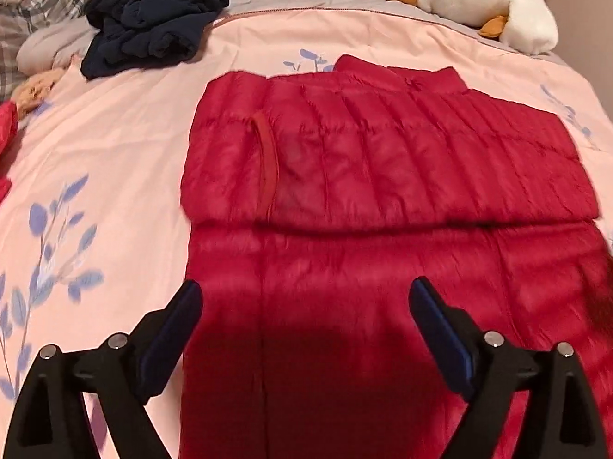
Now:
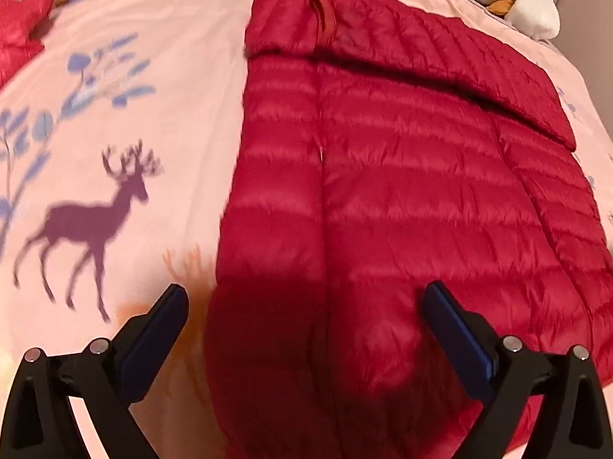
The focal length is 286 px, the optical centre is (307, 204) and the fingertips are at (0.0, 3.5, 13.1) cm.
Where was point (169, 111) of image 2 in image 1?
[118, 310]
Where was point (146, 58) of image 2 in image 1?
[93, 222]
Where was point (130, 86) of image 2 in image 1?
[81, 267]
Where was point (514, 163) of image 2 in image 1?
[520, 309]
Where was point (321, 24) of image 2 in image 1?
[262, 175]
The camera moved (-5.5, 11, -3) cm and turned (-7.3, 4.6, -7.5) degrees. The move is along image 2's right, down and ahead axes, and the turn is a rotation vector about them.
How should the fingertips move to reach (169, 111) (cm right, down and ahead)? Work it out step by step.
In image 1: (118, 310)
Lens distortion: too large to triangulate
Depth ≈ 18.9 cm
Right of the camera ≈ -10.4 cm
Down from the camera ≈ -7.0 cm
Offset = (right, down, depth) - fingertips = (-10.4, -7.0, 18.9) - (0.0, 3.5, 13.1) = (-10.4, -10.5, 5.8) cm
Between the fingers? no
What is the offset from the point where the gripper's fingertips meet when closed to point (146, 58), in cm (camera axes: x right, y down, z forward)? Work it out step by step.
In image 1: (93, 222)
Lens distortion: too large to triangulate
Depth ≈ 22.6 cm
Right of the camera ≈ -16.2 cm
Down from the camera ≈ -14.7 cm
Offset = (right, down, depth) - fingertips = (-16.2, -14.7, 22.6) - (0.0, 3.5, 13.1) = (-16.2, -18.2, 9.5) cm
Between the fingers? no
